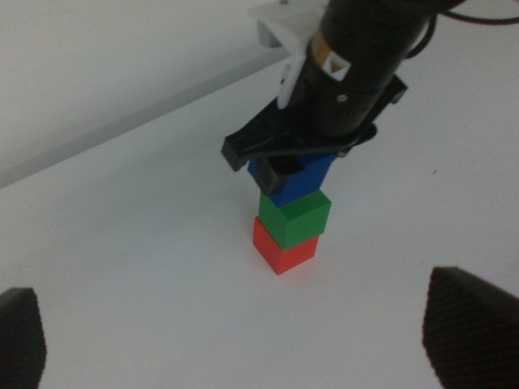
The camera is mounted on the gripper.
the green cube offset from gripper (L/R) ... 7.3 centimetres right
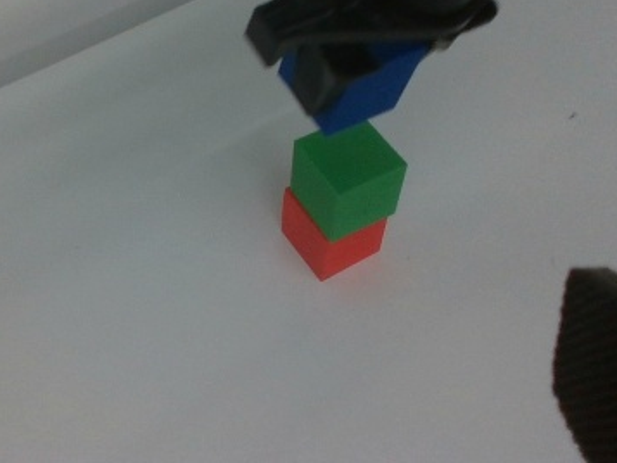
the green cube offset from gripper (L/R) ... 7.4 centimetres right
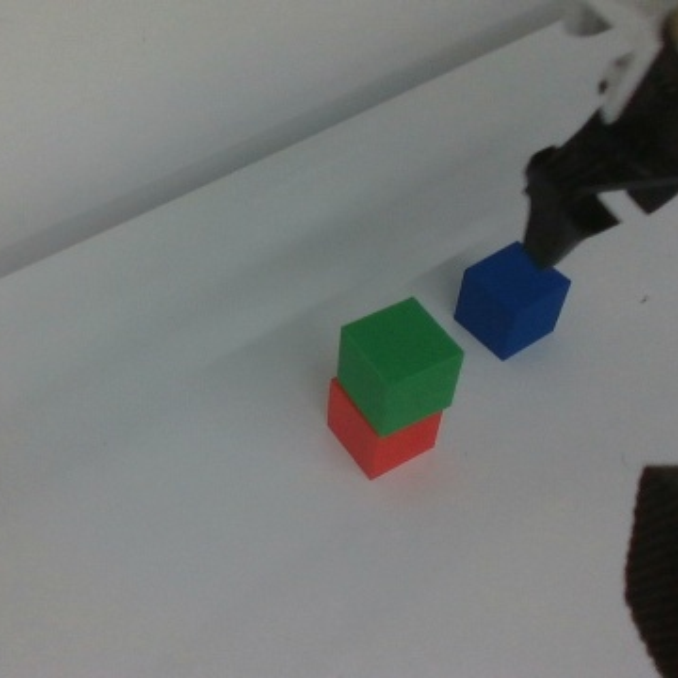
the red cube @ (381, 452) offset from gripper (L/R) ... 6.9 centimetres right
